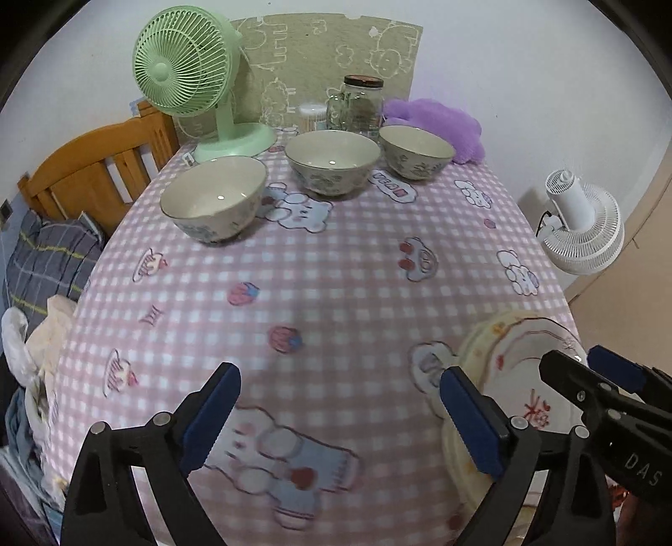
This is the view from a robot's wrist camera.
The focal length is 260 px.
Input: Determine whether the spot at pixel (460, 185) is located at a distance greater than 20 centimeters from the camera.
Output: yes
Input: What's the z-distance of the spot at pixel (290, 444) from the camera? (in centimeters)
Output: around 17.8 centimeters
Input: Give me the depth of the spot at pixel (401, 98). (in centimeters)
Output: around 42.9 centimeters
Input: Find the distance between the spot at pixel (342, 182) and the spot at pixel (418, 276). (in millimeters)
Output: around 141 millimeters
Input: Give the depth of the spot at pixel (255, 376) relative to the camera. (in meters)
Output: around 0.206 meters
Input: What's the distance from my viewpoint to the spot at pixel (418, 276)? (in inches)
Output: around 10.8 inches
